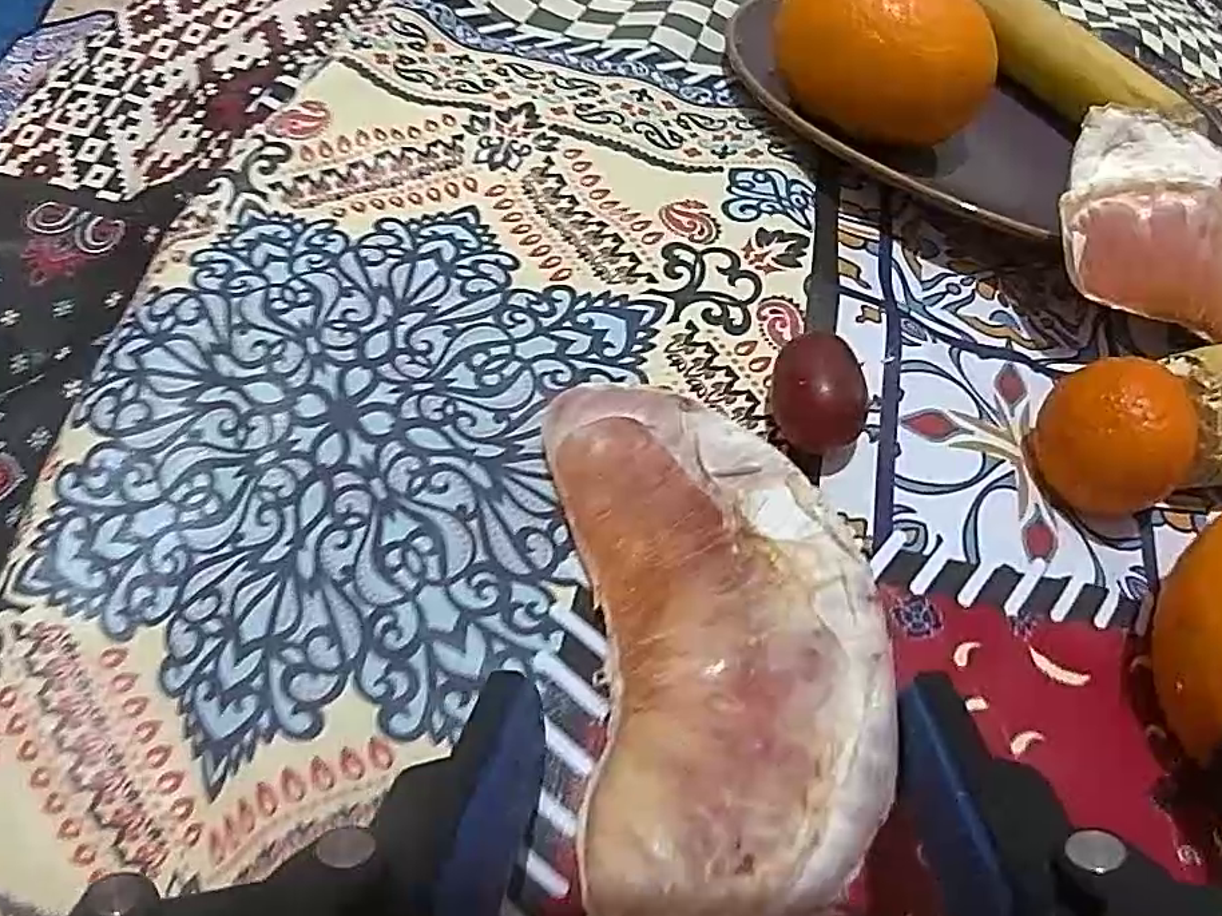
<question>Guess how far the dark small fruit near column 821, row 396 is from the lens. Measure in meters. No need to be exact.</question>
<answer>0.16 m.</answer>
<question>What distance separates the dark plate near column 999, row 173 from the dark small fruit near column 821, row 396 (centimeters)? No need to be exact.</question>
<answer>13 cm.</answer>
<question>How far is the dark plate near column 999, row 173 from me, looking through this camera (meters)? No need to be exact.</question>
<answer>0.23 m.</answer>
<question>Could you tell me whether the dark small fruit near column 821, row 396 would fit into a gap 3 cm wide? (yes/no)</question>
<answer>Yes.</answer>
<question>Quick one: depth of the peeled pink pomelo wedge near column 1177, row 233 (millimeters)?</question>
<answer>172 mm.</answer>
